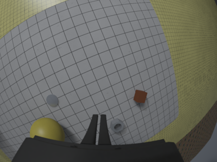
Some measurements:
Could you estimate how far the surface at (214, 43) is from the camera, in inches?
The surface at (214, 43) sits about 12.0 in away.
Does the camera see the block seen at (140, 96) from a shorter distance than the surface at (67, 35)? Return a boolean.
False
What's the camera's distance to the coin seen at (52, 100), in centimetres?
Looks like 16.9 cm.
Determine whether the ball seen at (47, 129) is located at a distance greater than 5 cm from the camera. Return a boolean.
True
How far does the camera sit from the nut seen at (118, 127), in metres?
0.208 m or so.
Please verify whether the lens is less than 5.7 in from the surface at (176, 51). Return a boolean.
False
